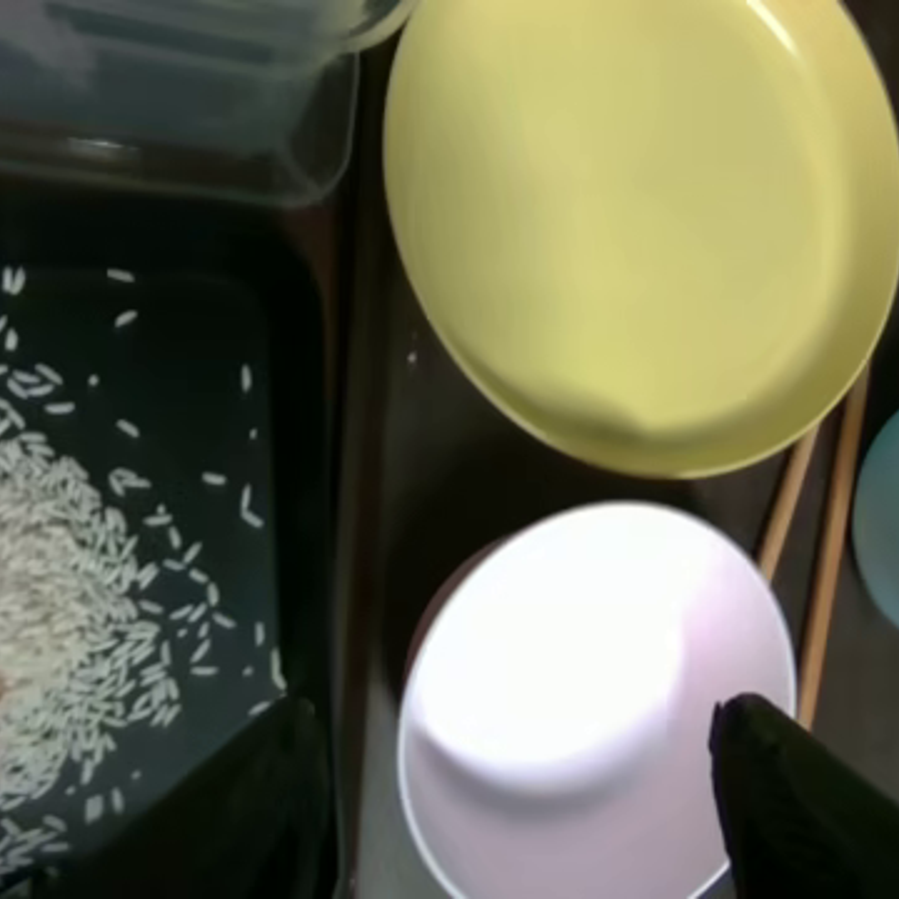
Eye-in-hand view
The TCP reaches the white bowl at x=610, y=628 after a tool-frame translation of 3 cm right, 10 cm down and 14 cm forward.
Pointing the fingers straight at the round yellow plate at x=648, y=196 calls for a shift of 5 cm right and 3 cm up.
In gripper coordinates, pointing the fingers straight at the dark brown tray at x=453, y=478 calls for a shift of 2 cm left and 5 cm down.
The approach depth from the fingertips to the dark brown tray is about 15 cm.
